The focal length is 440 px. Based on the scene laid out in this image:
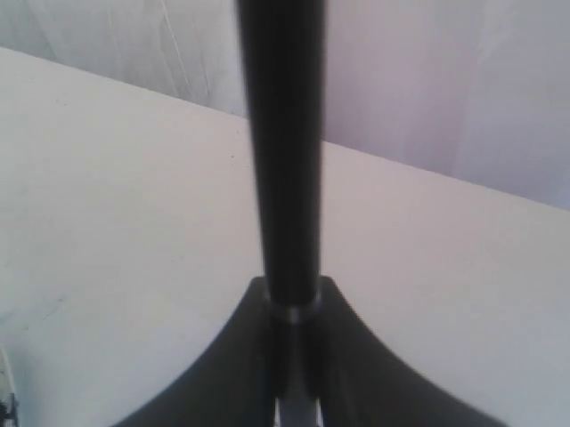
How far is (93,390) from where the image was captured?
350 millimetres

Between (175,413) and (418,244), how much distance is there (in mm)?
382

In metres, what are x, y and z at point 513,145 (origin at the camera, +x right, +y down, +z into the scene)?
(0.262, -0.056, 0.506)

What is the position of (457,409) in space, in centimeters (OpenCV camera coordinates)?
(2.4, 3.0, 6.1)

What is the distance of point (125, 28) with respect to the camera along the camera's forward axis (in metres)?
0.761

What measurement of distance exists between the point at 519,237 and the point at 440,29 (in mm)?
227

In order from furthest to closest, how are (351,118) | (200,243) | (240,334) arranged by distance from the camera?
1. (351,118)
2. (200,243)
3. (240,334)

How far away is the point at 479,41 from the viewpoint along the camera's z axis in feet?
1.486

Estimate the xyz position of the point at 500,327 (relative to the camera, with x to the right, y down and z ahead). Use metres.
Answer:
(0.172, 0.106, 0.353)

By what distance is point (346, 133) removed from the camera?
2.054ft

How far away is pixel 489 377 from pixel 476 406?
0.025 metres

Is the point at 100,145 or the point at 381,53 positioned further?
the point at 100,145

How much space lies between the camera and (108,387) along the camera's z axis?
0.350 meters

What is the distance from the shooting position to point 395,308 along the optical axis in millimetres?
373

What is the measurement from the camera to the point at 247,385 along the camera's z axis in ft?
0.233

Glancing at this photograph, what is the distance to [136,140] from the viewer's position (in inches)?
22.49

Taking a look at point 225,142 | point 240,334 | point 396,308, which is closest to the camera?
point 240,334

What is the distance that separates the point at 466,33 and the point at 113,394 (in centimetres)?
46.7

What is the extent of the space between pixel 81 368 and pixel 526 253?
1.299 feet

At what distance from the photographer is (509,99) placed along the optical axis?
1.562 feet

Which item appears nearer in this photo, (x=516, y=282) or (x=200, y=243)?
(x=516, y=282)

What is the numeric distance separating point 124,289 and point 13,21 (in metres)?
0.839

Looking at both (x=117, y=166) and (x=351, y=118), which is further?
(x=351, y=118)
